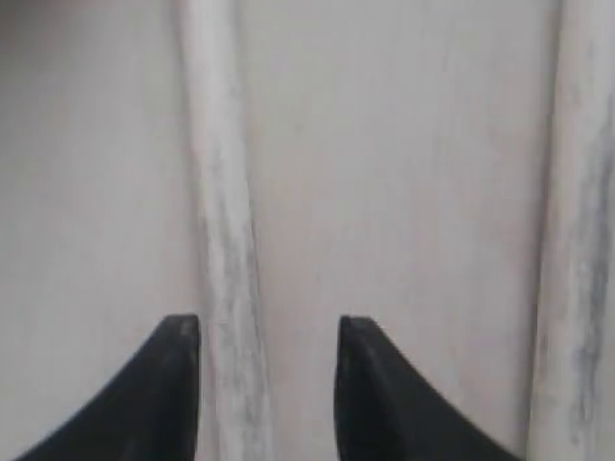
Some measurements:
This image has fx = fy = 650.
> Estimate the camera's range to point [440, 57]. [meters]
0.165 meters
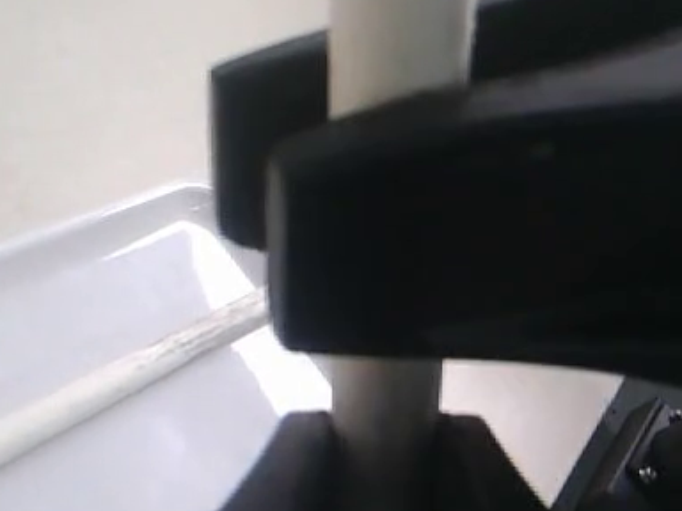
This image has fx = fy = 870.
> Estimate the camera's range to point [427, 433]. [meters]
0.104 meters
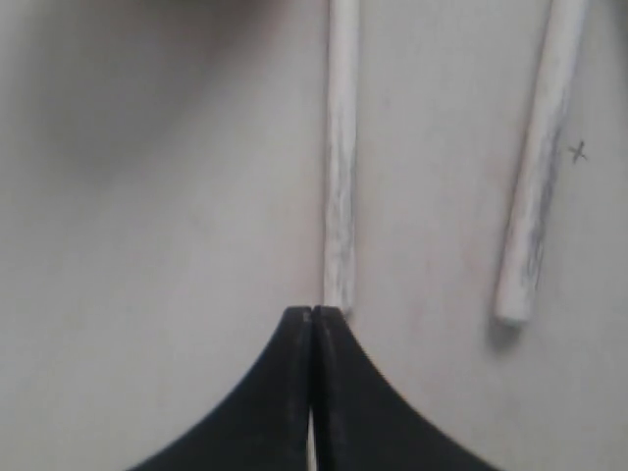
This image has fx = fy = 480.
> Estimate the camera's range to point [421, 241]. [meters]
0.217 meters
